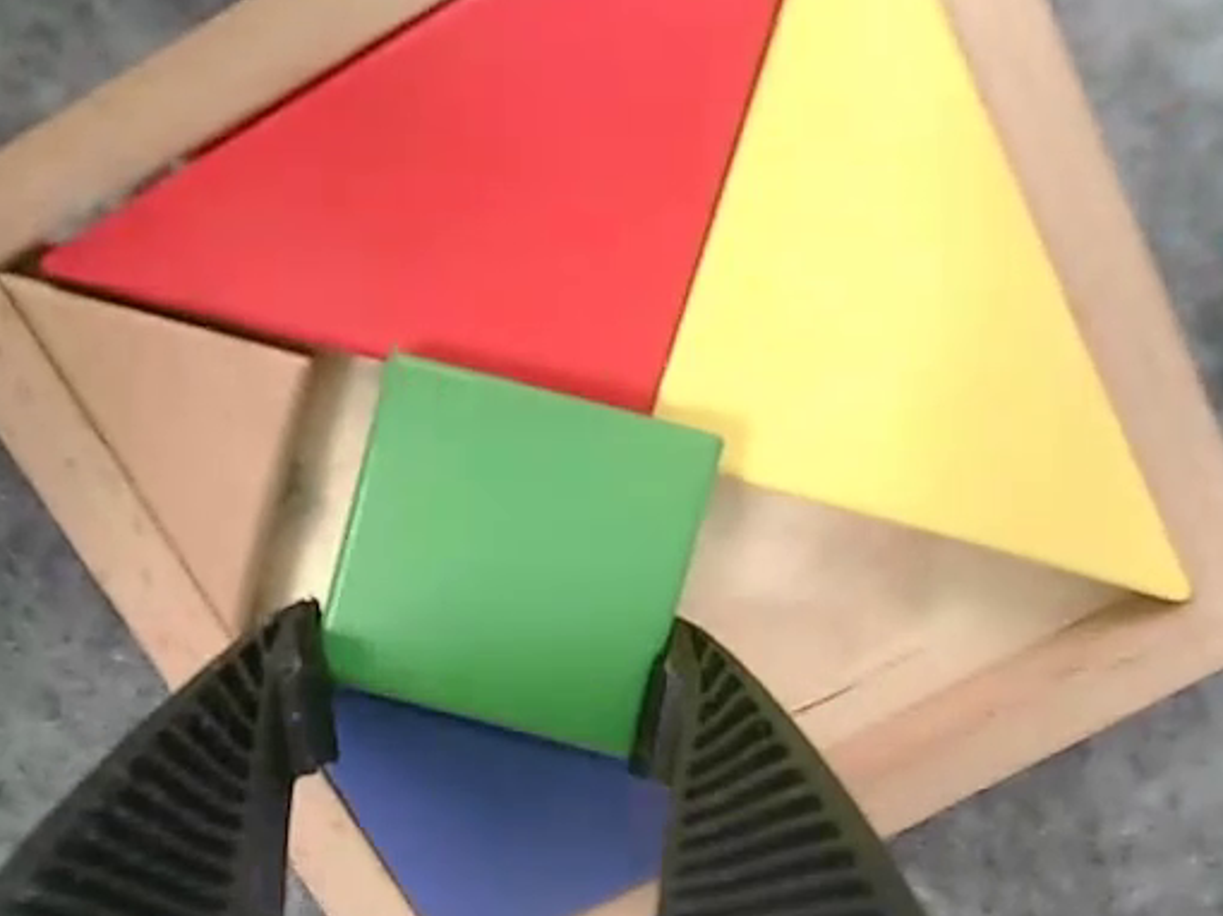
**Question:** Of the two sideways gaps around the tray near 185,128, is the gap to the left border the smaller one?
A: no
B: yes
**Answer:** B: yes

**Question:** After flipping this image so top swaps with bottom, is the tray near 185,128 on the right or left?
A: right
B: left
**Answer:** B: left

